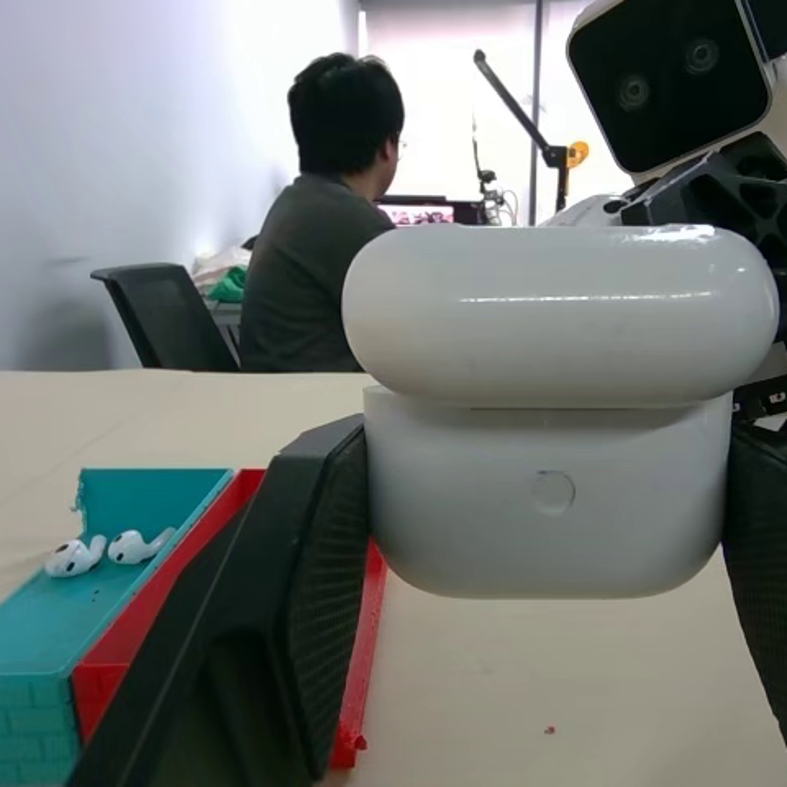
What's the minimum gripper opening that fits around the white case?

5.0 centimeters

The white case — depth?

8.4 centimeters

